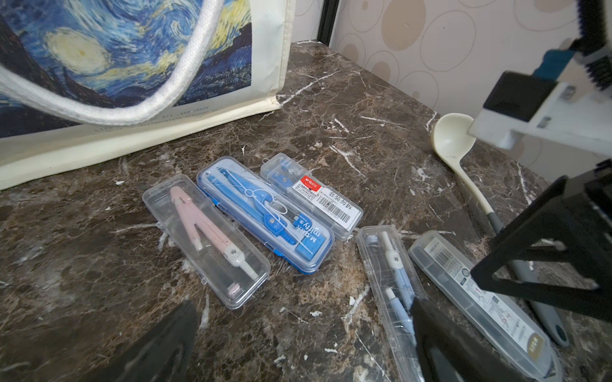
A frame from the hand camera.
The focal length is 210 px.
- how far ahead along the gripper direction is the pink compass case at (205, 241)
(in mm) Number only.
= 90
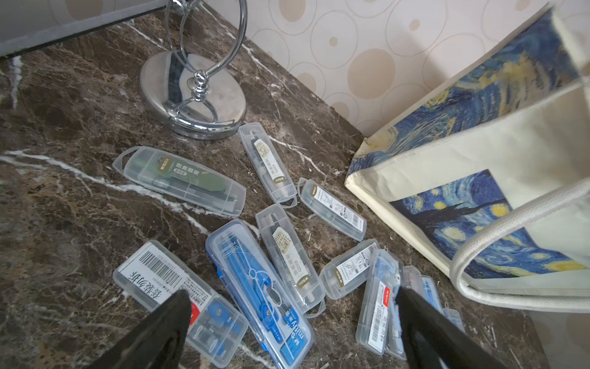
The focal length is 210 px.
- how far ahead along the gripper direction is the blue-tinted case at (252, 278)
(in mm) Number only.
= 96
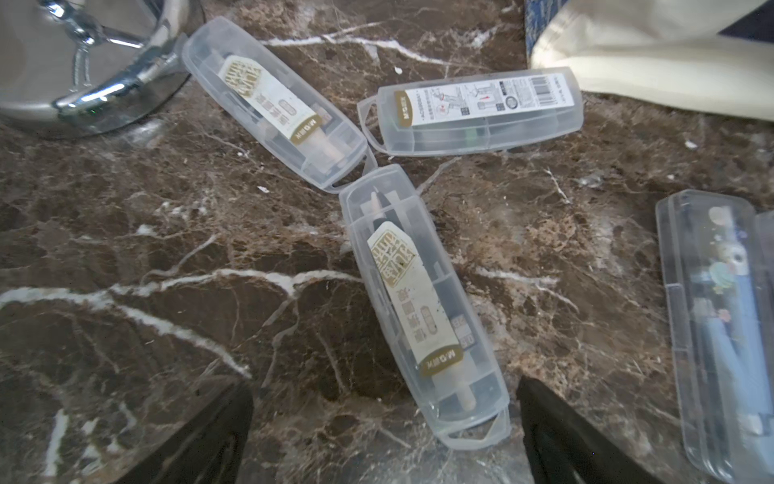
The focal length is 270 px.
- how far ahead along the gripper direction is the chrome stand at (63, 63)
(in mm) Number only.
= 125
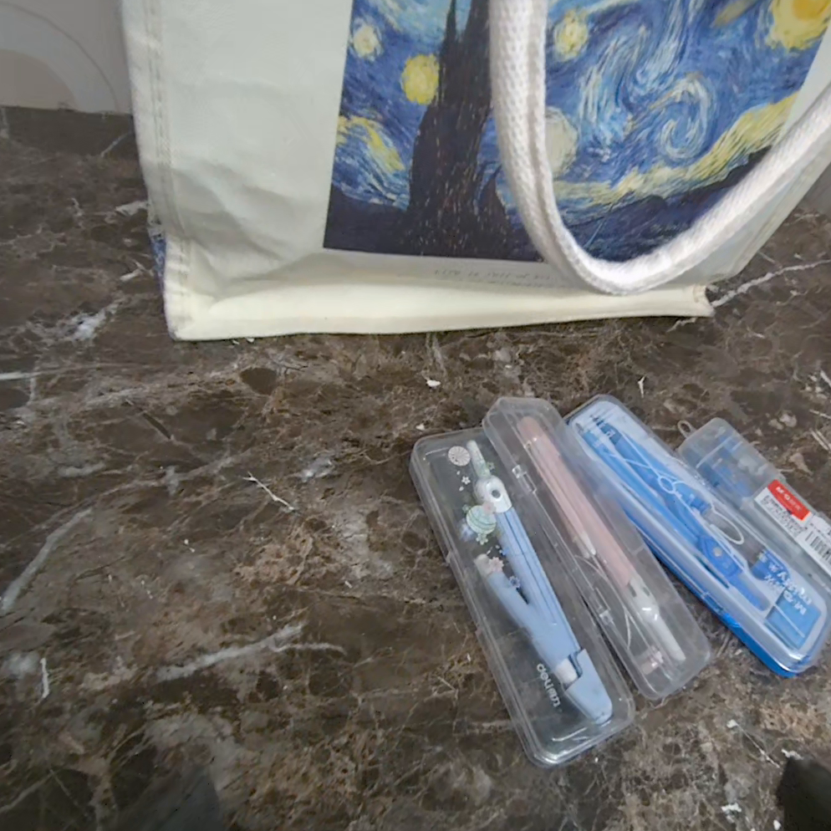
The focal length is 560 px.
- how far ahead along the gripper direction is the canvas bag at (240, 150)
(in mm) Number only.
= 168
